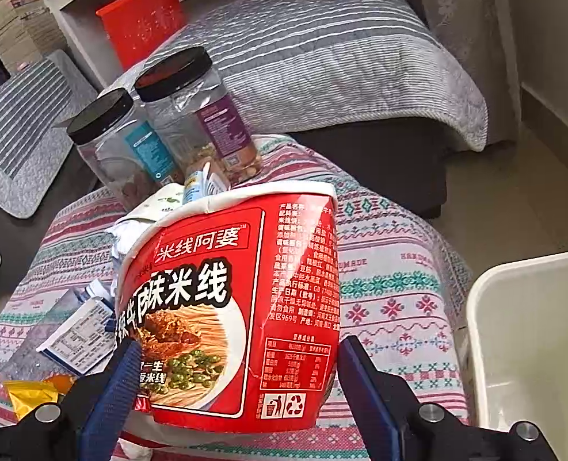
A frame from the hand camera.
| the point at x=67, y=147 depth estimate | 0.972 meters |
| range to the point at x=10, y=153 | 0.729 meters |
| the point at x=10, y=153 distance from the point at x=365, y=280 | 0.942 meters |
